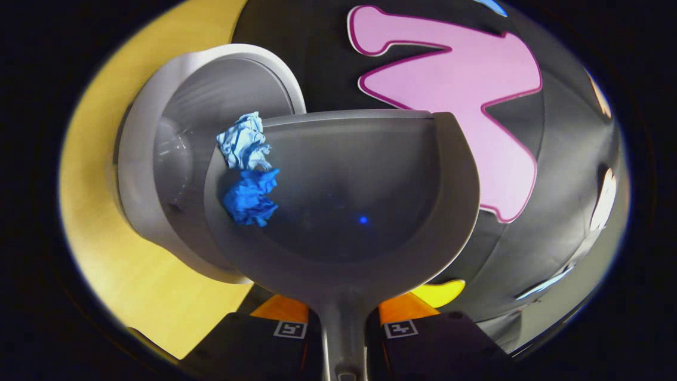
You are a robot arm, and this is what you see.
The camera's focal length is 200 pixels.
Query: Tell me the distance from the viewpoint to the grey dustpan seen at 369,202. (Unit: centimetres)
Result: 14.2
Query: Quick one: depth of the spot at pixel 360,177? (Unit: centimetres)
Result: 14.4
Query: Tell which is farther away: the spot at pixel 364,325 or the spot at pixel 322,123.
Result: spot at pixel 322,123
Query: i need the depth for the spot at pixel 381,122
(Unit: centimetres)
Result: 14.5
